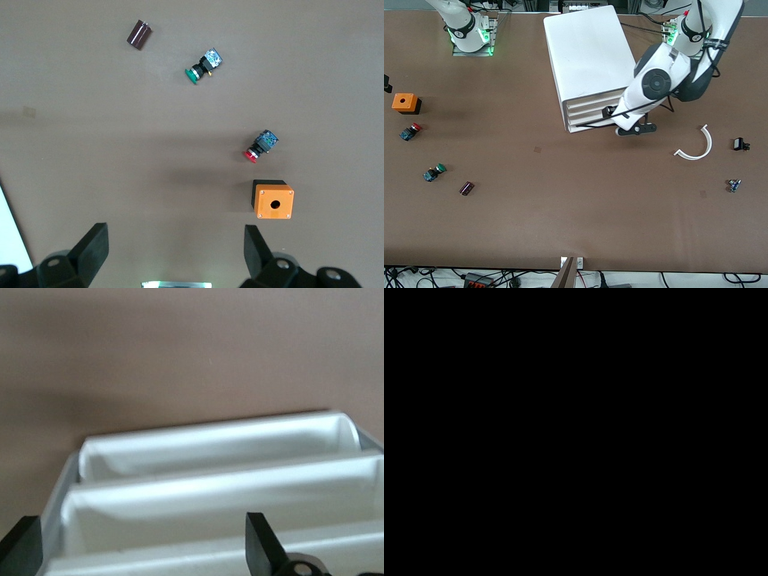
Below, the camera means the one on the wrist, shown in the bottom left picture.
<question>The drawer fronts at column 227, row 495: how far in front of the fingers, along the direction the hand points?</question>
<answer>Counting only the direction the gripper points, the drawer fronts at column 227, row 495 is ahead of the jaw tips by 0.109 meters.</answer>
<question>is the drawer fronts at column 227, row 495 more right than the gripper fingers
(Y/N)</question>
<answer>Y.</answer>
